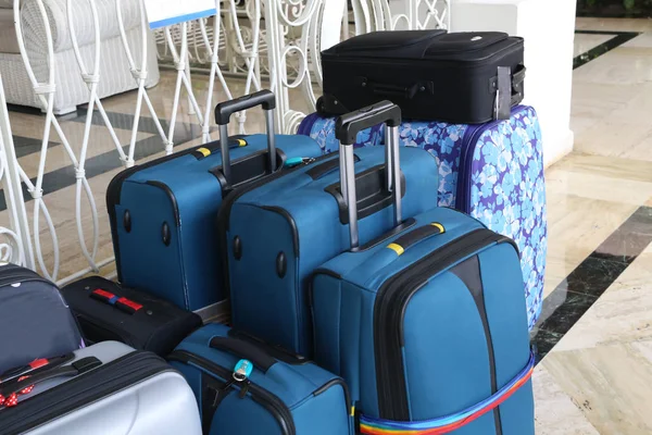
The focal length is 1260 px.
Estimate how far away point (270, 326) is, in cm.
288.9
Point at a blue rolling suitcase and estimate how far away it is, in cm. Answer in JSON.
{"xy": [313, 230], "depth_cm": 280.3}
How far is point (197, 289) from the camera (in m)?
3.057
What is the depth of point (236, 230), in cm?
287.5
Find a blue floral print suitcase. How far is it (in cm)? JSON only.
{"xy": [480, 177], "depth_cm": 335.7}
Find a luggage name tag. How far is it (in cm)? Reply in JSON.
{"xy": [503, 94], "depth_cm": 344.5}
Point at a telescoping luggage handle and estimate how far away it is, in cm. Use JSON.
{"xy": [348, 162], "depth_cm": 279.8}
